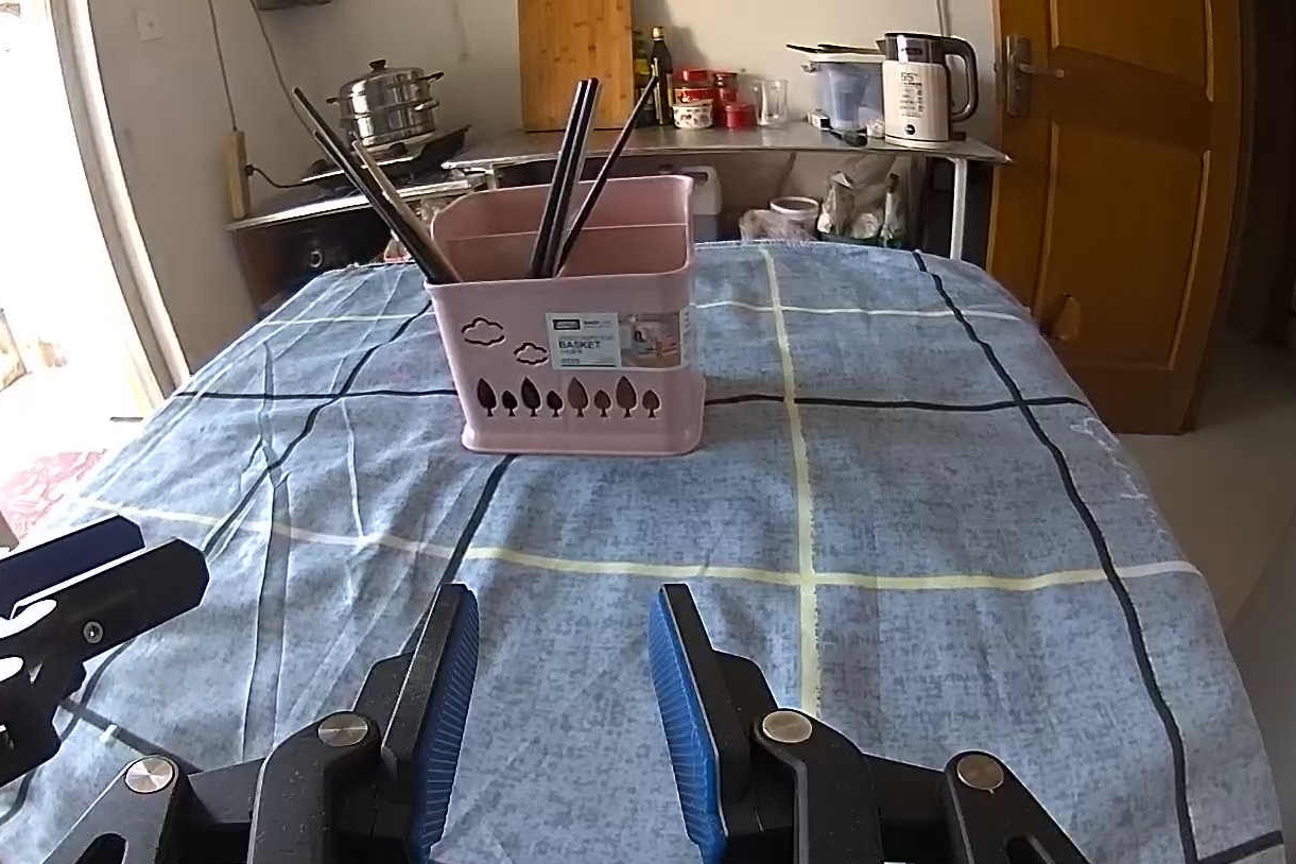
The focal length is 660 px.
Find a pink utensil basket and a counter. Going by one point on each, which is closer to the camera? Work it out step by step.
Pink utensil basket: pixel (580, 356), depth ≈ 35.6 cm
Counter: pixel (723, 141), depth ≈ 125.2 cm
Depths: 35.6 < 125.2
Closer to the camera: pink utensil basket
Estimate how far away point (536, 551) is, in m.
0.32
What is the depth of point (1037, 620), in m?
0.22
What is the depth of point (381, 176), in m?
0.33
